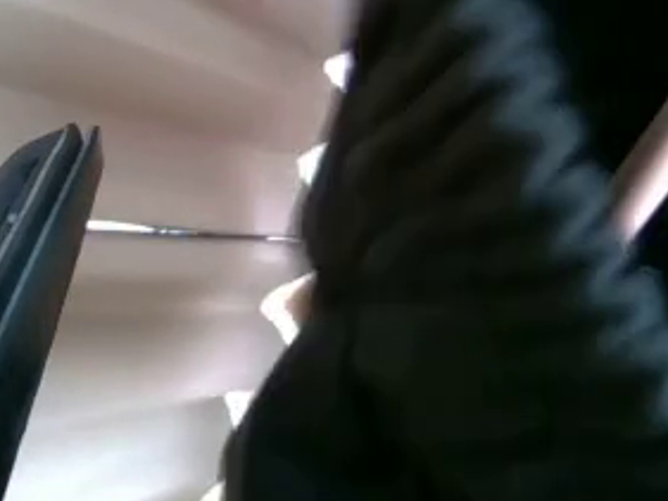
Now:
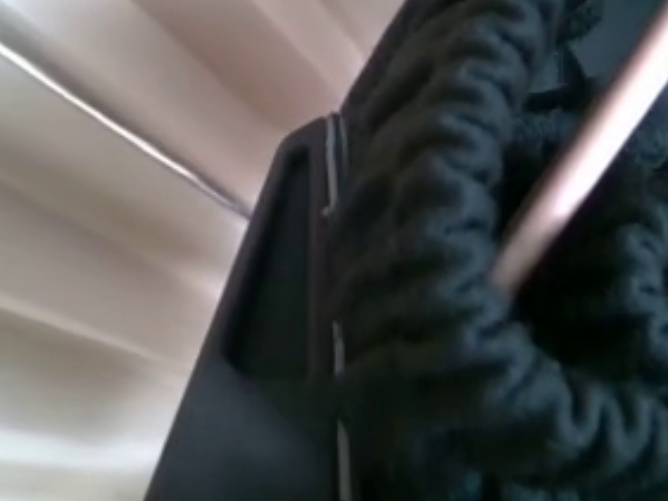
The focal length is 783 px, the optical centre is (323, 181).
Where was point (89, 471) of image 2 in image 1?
out of view
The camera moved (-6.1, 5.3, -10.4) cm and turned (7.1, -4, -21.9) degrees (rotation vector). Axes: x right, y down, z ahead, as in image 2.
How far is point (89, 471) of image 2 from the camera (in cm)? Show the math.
Same point in image 1: out of view, so can't triangulate
Depth: about 117.2 cm
